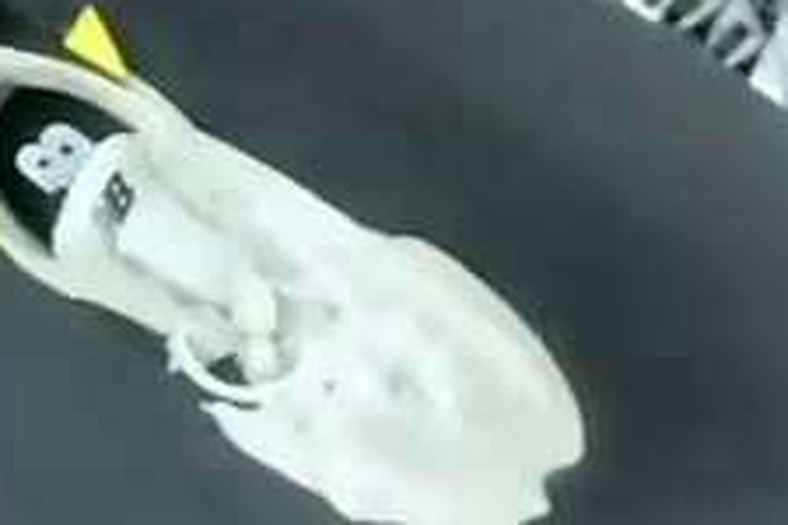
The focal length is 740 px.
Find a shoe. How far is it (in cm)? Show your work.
Position in the image: (341, 351)
Edge pixels: (182, 376), (300, 186)
Span in the image = sqrt((300 - 182)^2 + (376 - 186)^2) = 224 px
Real span ≈ 7.6 cm
Depth = focal length * real span / span in the image = 740 * 7.6 / 224 = 25.1 cm
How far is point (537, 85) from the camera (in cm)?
32.5
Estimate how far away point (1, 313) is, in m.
0.315
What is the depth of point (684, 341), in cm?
32.0
